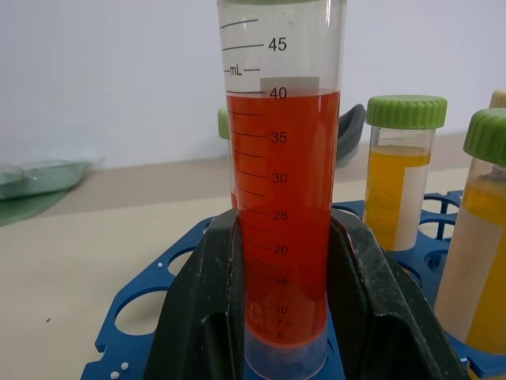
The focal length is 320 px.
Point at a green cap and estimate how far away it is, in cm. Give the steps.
Location: (392, 111)
Edges: (367, 112), (445, 112)
Size in pixels = 445 - 367 = 78 px
Actual size ~ 3.4 cm
Depth = focal length * actual size / size in pixels = 320 * 3.4 / 78 = 13.9 cm
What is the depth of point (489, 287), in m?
0.097
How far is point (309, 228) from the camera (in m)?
0.076
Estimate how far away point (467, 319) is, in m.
0.104
